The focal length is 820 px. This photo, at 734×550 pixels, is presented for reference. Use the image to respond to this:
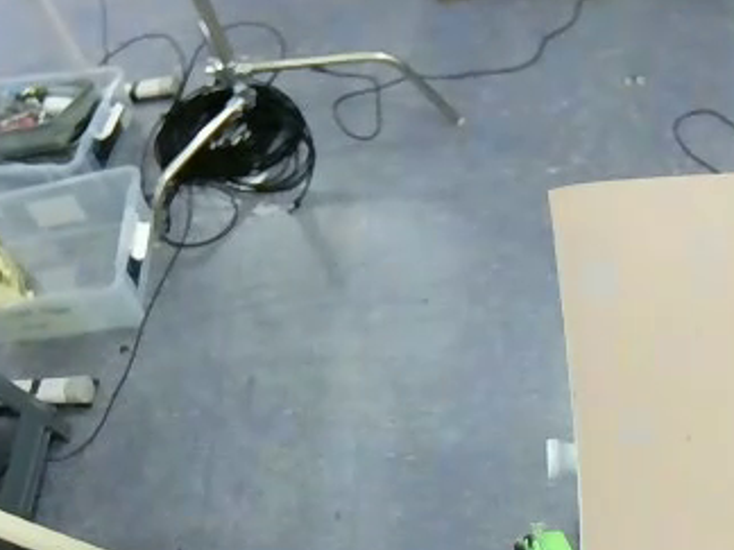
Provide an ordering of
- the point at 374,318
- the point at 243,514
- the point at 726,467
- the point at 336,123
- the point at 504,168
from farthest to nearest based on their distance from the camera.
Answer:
the point at 336,123, the point at 504,168, the point at 374,318, the point at 243,514, the point at 726,467

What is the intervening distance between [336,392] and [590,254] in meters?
1.045

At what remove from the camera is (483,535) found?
4.549 feet

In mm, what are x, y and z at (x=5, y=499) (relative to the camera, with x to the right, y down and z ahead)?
(-700, 434, 1449)

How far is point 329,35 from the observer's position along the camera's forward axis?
7.333 feet

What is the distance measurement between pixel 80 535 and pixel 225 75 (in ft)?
3.603

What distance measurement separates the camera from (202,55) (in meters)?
2.313

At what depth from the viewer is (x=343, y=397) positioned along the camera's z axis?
1594mm

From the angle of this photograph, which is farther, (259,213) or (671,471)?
(259,213)

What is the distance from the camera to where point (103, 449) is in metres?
1.629

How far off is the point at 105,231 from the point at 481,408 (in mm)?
1014

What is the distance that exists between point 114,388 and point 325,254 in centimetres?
54.7

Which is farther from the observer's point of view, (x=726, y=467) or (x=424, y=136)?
(x=424, y=136)

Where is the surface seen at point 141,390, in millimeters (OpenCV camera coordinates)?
(-480, 245, 1696)

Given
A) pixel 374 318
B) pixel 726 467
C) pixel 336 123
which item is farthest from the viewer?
pixel 336 123

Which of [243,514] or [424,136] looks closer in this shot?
[243,514]

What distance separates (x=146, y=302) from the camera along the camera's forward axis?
1.828 m

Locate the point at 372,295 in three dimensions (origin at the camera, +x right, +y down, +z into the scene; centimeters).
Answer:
(1.3, 4.2, 171.3)

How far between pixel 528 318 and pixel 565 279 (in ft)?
3.369

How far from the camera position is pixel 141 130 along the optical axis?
7.163 feet

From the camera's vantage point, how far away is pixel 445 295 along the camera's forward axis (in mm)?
1679

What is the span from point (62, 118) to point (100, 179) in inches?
12.51

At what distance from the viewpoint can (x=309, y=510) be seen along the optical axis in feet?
4.837
